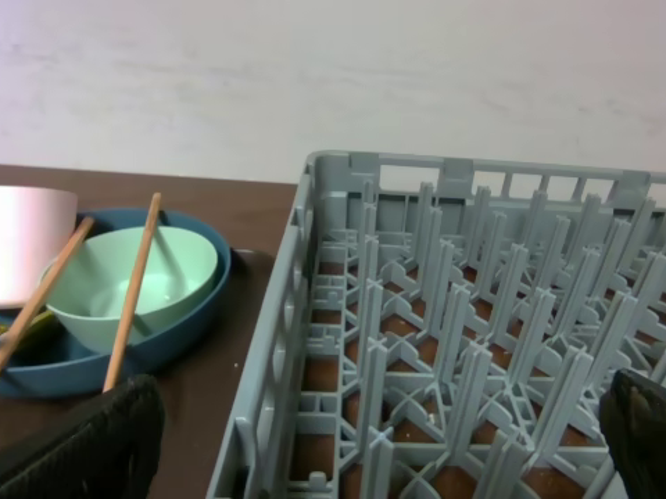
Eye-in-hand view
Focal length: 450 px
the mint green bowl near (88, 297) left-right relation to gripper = left
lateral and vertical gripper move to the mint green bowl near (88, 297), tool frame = left: 22 cm and down: 11 cm
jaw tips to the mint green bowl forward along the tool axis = 23 cm
